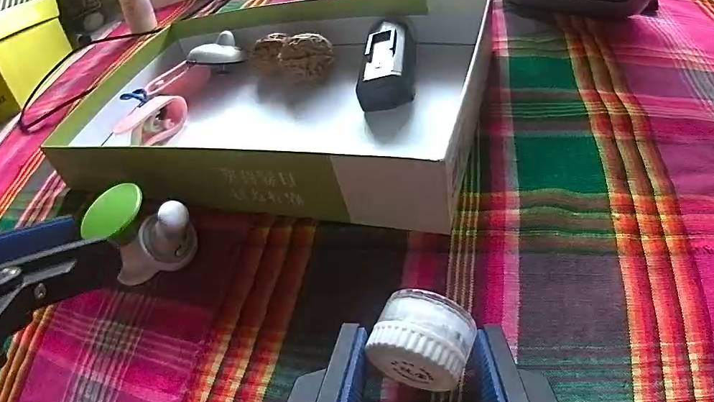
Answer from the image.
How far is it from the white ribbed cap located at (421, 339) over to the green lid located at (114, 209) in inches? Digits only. 5.4
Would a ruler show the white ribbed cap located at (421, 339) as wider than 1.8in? No.
